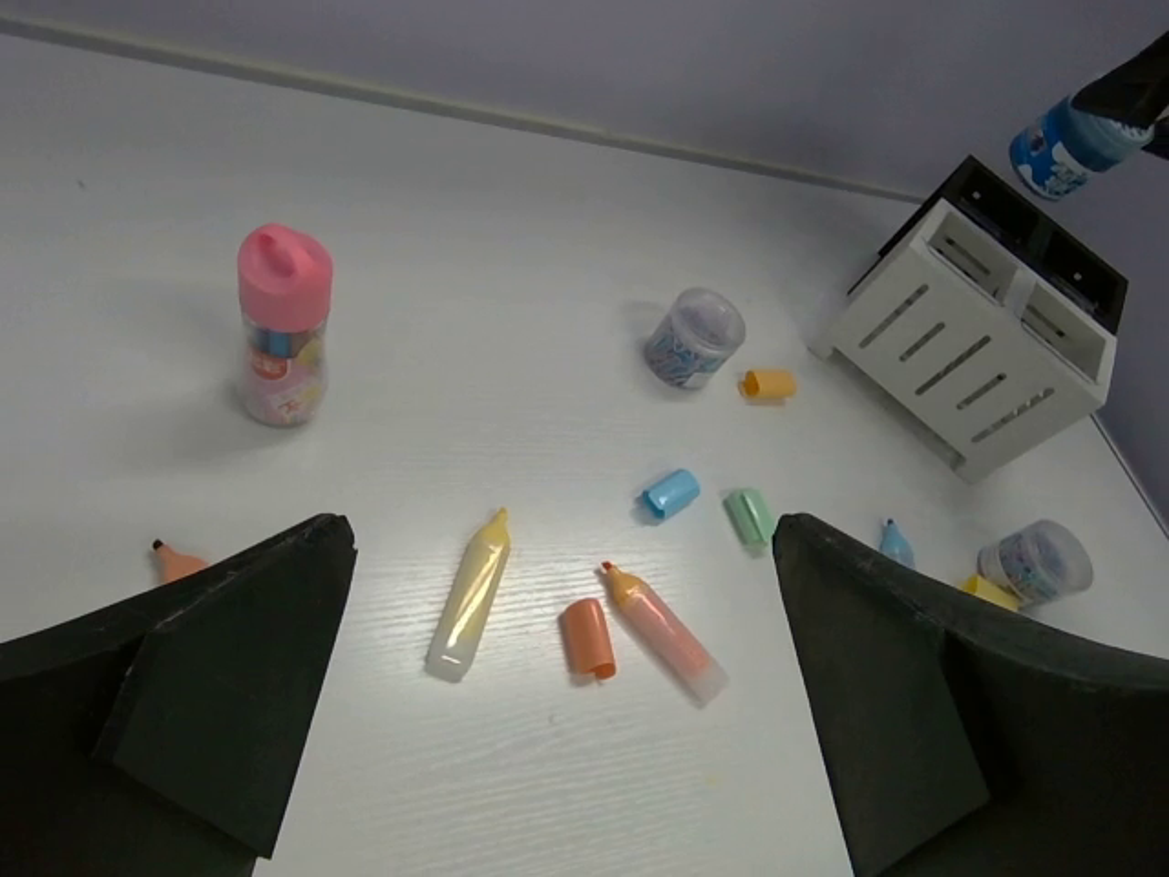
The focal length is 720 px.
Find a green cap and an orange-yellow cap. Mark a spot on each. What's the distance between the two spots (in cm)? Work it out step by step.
Green cap: at (749, 512), depth ~ 49.5 cm
Orange-yellow cap: at (587, 631), depth ~ 40.3 cm
Difference in the image plane ~ 12.7 cm
Depth difference = 49.5 - 40.3 = 9.2 cm
Distance = sqrt(difference in the image plane**2 + depth difference**2) = sqrt(12.7**2 + 9.2**2) = 15.7 cm
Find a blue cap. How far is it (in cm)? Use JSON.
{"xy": [676, 492], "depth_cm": 47.9}
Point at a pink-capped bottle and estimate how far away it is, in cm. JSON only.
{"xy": [285, 265], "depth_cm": 31.5}
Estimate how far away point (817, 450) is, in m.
0.571
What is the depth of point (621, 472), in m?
0.487
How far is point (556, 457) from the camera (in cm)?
47.3
